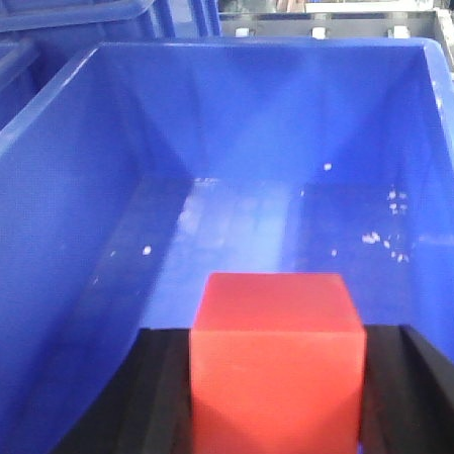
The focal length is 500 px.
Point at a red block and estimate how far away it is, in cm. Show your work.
Position in the image: (279, 339)
Endpoints: (191, 375), (362, 377)
Size in pixels = sqrt((362 - 191)^2 + (377 - 375)^2) = 171 px
Real size: about 3.5 cm
Distance = focal length * real size / size in pixels = 500 * 3.5 / 171 = 10.2 cm
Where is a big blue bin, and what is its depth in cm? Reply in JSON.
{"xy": [169, 164], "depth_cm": 60.5}
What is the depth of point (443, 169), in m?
0.363
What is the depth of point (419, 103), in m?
0.471
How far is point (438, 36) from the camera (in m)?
0.900
